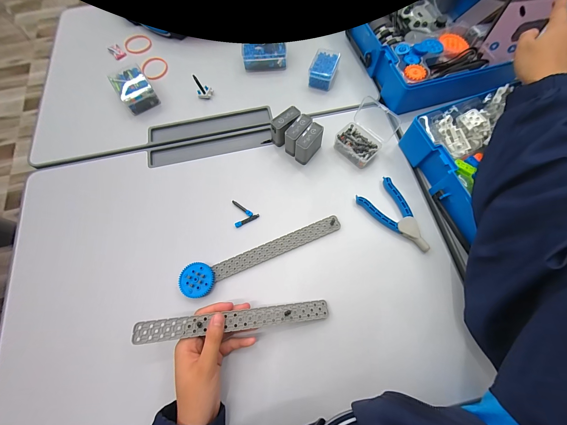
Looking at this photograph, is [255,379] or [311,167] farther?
[311,167]

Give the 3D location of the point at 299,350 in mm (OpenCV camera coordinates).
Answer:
(23, 198, 342)

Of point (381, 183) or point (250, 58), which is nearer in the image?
point (381, 183)

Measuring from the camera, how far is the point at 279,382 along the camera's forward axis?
0.33m

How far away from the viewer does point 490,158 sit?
1.070 feet

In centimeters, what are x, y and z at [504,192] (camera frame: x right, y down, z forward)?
(27.2, -2.4, 29.3)

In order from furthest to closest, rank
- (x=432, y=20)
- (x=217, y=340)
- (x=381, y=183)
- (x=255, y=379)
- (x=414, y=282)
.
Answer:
(x=432, y=20)
(x=381, y=183)
(x=414, y=282)
(x=255, y=379)
(x=217, y=340)

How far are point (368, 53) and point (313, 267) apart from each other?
1.417 feet

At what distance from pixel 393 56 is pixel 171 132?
1.447ft

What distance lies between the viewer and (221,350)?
1.068 ft

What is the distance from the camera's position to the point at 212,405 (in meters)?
0.28

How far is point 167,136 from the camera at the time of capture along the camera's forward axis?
47.1 centimetres

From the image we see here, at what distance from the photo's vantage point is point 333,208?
40.8 cm

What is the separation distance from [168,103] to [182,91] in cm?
3.9

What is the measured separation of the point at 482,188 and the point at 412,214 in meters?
0.10

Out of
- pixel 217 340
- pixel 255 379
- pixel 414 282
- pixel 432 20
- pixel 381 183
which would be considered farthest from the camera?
pixel 432 20

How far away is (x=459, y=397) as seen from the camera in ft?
1.03

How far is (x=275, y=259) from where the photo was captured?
1.246 feet

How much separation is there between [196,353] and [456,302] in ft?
1.22

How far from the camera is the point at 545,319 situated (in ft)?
0.71

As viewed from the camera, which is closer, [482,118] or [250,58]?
[482,118]

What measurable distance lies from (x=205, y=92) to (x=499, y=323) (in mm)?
600

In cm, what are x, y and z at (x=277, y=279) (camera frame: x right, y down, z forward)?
(-1.0, 10.4, 37.2)
